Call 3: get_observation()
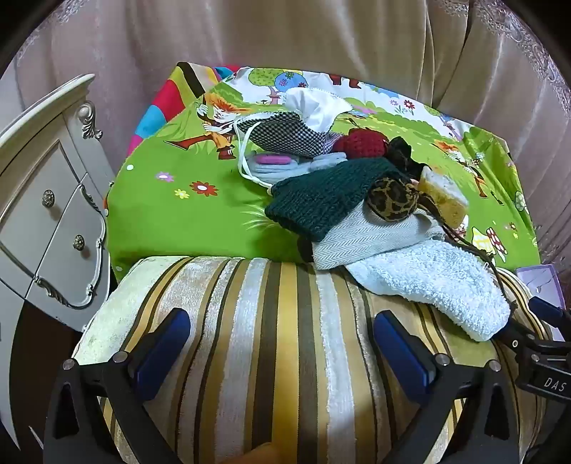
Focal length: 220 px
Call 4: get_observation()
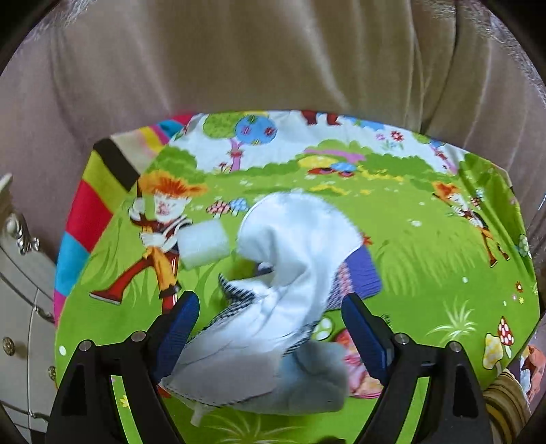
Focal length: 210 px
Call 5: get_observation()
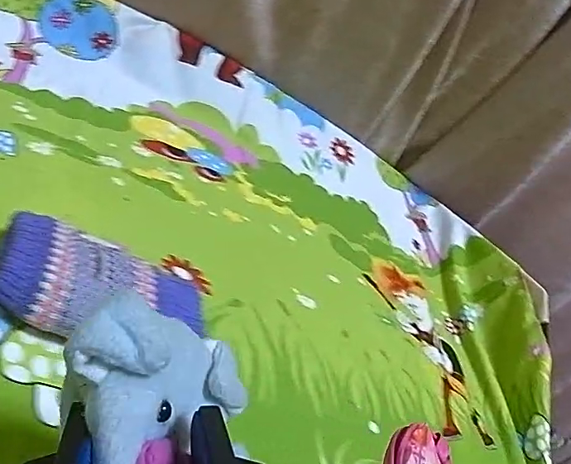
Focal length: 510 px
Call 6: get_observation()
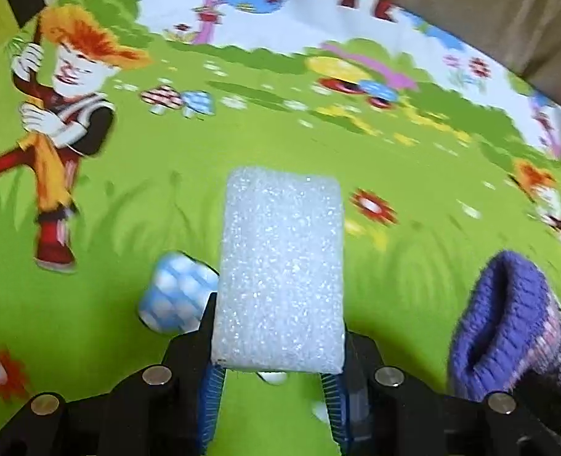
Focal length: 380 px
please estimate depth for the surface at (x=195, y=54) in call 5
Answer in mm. Depth: 603 mm.
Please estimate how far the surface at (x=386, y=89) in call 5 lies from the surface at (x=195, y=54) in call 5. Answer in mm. Best guess: 265 mm.
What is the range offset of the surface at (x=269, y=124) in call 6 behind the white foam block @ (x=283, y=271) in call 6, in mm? Around 244 mm deeper.
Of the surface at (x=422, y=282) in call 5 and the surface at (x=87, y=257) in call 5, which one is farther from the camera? It's the surface at (x=422, y=282) in call 5.
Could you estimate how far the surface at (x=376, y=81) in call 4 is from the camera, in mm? I'd estimate 354 mm.
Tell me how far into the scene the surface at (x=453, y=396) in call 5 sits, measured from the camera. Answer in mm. Close to 511 mm.
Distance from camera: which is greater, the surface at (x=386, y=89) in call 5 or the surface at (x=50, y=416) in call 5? I think the surface at (x=386, y=89) in call 5.
